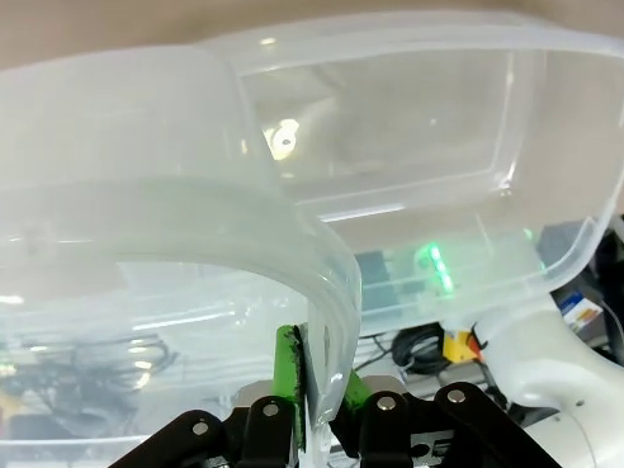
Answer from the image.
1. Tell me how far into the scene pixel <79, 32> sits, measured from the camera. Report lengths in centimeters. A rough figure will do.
approximately 24 cm
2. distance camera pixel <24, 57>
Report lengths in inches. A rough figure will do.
approximately 9 in
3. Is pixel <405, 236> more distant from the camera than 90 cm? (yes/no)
no
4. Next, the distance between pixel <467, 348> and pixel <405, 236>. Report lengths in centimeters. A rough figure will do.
approximately 39 cm
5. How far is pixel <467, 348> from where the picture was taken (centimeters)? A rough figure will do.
approximately 70 cm
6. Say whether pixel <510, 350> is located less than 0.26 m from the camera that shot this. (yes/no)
no
